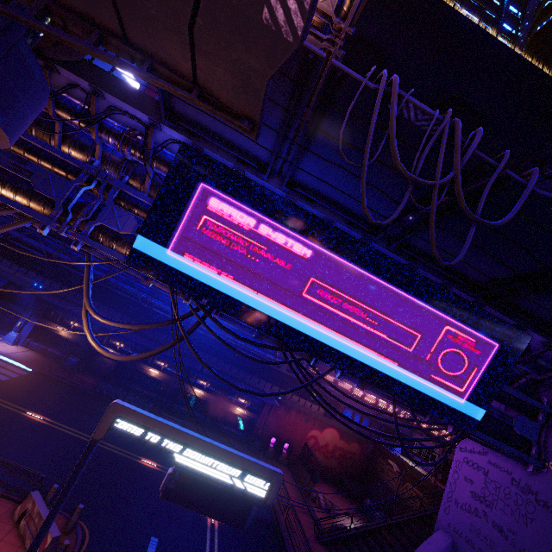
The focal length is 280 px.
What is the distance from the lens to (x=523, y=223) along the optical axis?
268 inches

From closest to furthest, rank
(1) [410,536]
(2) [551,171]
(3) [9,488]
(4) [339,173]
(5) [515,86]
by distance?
(4) [339,173], (3) [9,488], (1) [410,536], (2) [551,171], (5) [515,86]

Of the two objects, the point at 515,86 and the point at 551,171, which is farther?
the point at 515,86

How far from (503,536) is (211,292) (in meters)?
15.4

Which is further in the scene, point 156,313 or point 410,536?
point 156,313

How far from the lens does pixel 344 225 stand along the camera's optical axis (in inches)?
376

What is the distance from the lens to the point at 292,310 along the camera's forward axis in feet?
31.3

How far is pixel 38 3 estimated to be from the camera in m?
2.96

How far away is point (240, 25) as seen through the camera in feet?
7.58

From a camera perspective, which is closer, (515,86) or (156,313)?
(156,313)

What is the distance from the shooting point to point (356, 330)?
979cm

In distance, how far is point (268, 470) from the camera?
315 inches

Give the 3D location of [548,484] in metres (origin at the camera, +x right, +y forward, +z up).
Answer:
(10.63, 10.78, -8.14)

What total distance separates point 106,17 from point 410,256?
9.76m

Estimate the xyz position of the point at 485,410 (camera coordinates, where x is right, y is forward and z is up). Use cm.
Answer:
(795, 1049, -510)

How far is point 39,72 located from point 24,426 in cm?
2043

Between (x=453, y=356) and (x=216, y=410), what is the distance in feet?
87.3

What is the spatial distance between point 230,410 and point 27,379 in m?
18.1

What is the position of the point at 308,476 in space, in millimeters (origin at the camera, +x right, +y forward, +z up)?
(3094, 26406, -19186)

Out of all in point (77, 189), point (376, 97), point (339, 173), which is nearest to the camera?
point (376, 97)

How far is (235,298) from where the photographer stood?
938cm

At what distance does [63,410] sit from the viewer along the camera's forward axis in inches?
794

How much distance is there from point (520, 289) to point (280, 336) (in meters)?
8.19
